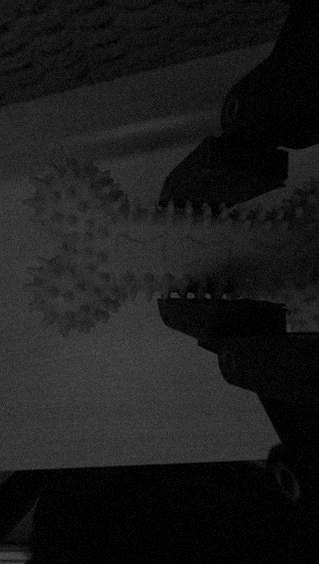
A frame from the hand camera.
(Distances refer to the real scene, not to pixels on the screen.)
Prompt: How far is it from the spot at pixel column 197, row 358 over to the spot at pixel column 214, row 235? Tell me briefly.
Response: They're about 0.124 metres apart.

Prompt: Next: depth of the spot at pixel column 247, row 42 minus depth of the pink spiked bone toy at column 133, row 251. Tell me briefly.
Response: By about 0.072 metres.

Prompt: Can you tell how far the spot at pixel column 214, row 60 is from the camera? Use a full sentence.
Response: The camera is 0.158 metres from the spot at pixel column 214, row 60.

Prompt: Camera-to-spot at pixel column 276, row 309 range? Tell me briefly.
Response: 0.072 metres from the camera.

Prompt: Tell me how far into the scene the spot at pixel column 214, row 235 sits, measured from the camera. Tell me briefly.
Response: Maybe 0.076 metres.

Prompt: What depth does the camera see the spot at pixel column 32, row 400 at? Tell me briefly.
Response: Its depth is about 0.204 metres.

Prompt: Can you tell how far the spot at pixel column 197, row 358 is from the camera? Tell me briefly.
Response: Approximately 0.184 metres.

